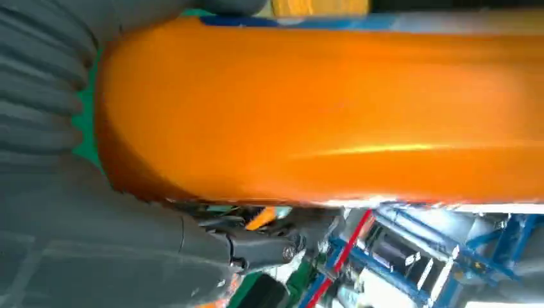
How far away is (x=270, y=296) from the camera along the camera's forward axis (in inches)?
32.32

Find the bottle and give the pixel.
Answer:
[321,109]

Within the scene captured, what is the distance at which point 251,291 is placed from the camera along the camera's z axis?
0.829m
